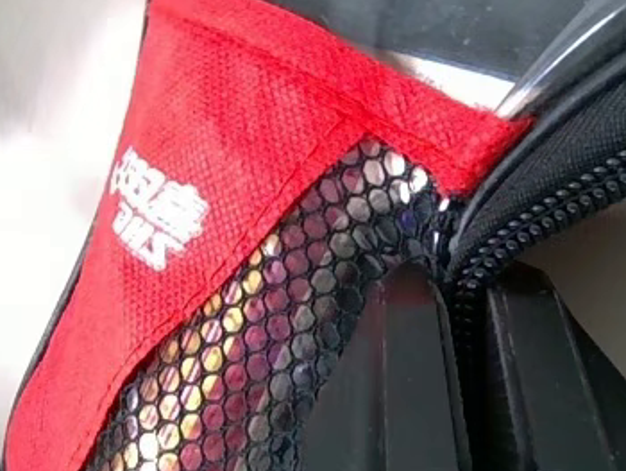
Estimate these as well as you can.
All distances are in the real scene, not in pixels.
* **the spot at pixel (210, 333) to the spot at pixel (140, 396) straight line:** 1.9 cm
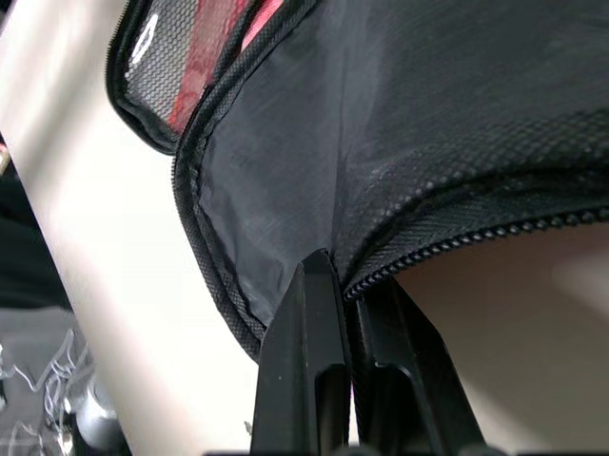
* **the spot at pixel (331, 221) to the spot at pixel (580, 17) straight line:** 7.7 cm
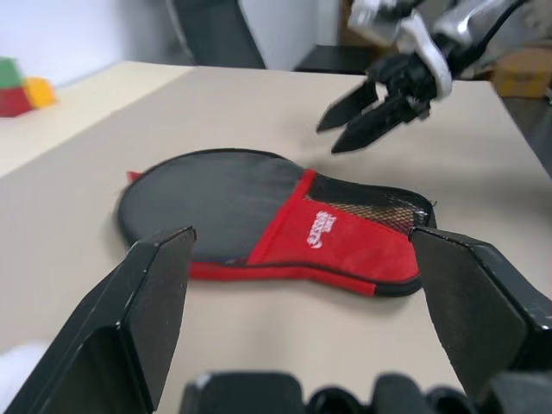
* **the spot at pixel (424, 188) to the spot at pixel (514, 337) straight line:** 29.9 cm
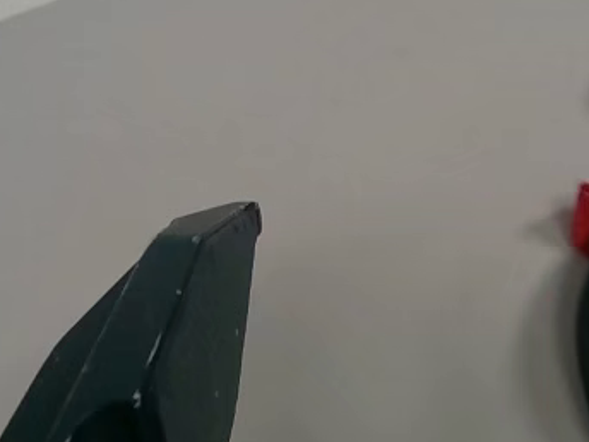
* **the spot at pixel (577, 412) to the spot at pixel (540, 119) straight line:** 13.9 cm
